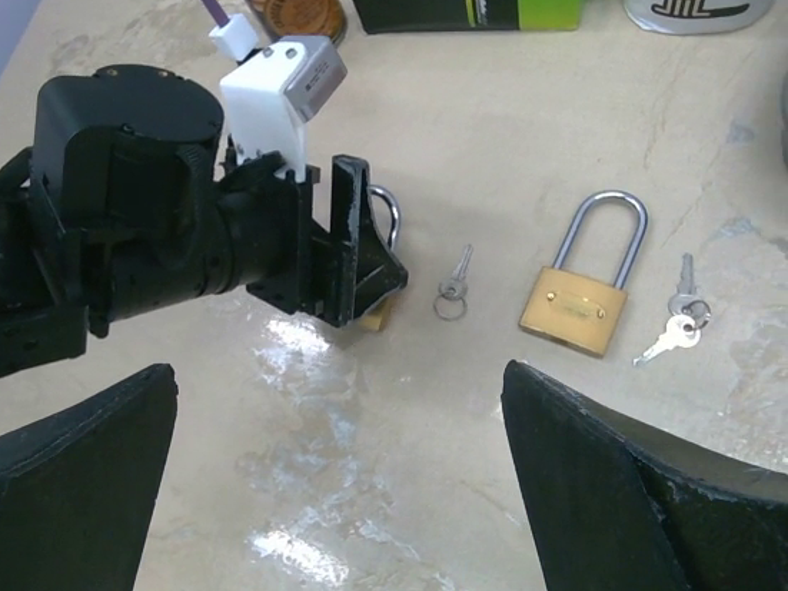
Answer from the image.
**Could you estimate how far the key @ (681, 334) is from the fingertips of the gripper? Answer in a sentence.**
I estimate 29.9 centimetres.

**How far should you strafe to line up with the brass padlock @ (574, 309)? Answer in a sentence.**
It's 15.3 centimetres right.

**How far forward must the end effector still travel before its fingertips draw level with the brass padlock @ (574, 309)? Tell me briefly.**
The brass padlock @ (574, 309): 15.2 centimetres.

